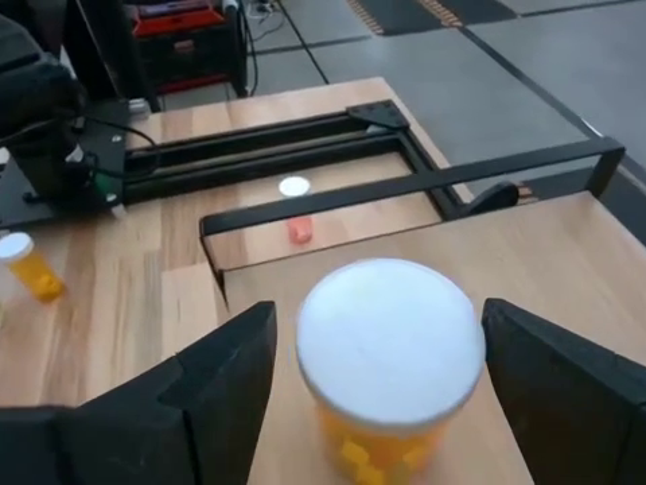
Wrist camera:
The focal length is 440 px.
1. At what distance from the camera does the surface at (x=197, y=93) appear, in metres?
2.288 metres
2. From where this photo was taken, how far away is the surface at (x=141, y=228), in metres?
0.441 metres
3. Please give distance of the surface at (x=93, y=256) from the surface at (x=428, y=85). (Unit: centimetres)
229.2 centimetres
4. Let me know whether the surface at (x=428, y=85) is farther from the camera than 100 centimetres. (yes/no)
yes
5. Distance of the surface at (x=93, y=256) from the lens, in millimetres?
419 millimetres
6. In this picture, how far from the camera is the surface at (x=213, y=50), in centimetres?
225.3 centimetres
